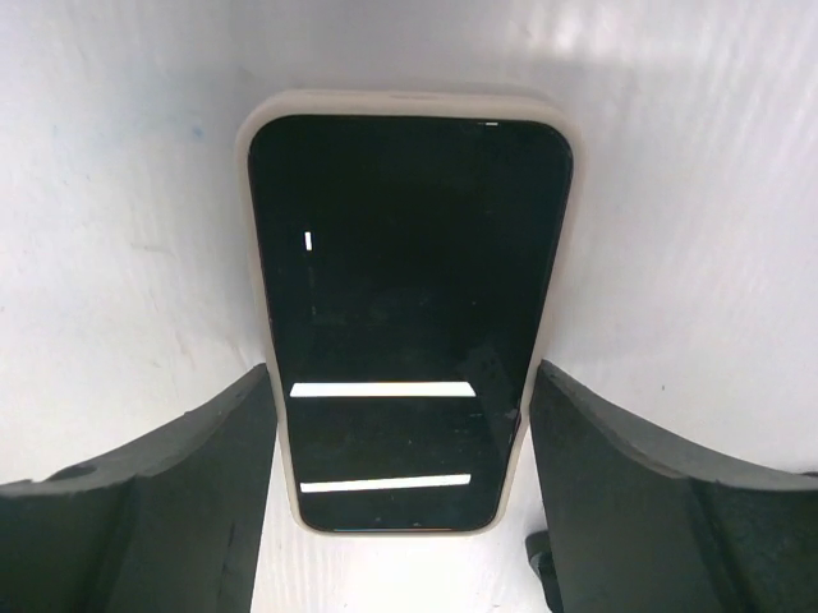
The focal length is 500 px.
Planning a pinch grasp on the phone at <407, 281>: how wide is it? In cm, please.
6.9 cm.
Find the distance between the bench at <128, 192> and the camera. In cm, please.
12.7 cm.
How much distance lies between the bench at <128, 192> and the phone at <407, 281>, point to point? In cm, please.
7.6 cm.
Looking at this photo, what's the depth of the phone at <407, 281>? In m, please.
0.117 m.
